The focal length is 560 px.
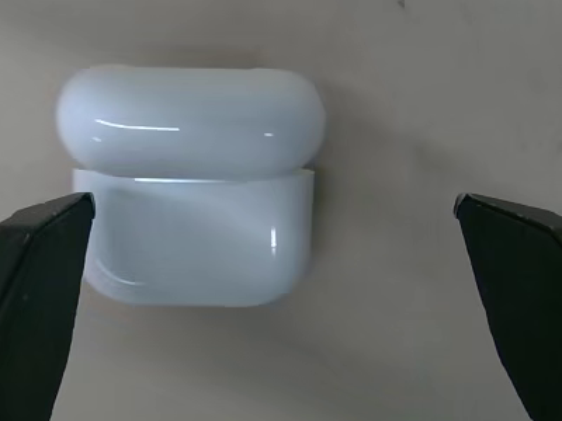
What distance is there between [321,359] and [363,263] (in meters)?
0.023

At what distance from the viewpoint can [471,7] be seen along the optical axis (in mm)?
118

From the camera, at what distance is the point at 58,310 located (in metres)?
0.079

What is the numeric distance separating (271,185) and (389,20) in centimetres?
4.5

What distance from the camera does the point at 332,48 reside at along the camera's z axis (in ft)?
0.381

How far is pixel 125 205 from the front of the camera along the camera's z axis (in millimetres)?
102

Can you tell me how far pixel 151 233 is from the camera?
0.103 metres

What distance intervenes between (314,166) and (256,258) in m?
0.026

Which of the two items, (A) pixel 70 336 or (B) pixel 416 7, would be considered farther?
(B) pixel 416 7

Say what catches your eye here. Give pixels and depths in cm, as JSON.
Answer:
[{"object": "white case", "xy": [191, 187], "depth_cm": 10.3}]

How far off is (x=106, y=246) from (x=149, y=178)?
0.016m

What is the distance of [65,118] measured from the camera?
0.095 meters

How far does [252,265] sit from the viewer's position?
0.348ft

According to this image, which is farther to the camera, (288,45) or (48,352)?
(288,45)

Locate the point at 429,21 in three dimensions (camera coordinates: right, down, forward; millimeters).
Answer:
(31, -40, 117)

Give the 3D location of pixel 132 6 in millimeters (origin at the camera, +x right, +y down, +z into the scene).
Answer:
(-31, -43, 112)

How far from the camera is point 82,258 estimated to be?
0.285 feet

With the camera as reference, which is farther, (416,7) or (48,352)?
(416,7)
